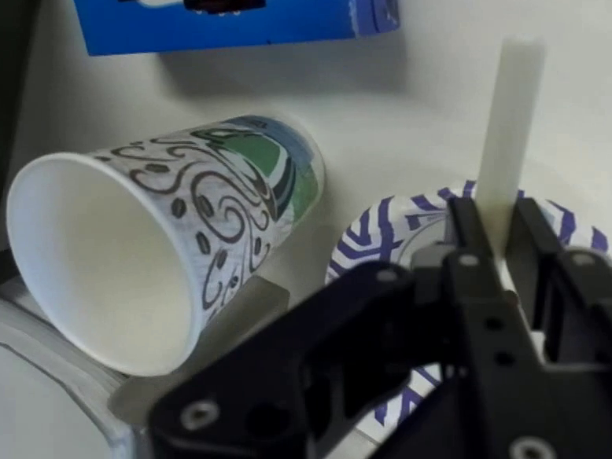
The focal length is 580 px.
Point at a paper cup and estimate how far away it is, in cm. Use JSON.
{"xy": [148, 222], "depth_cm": 19.1}
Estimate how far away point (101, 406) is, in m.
0.247
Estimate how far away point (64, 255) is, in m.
0.232
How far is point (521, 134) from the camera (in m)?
0.162
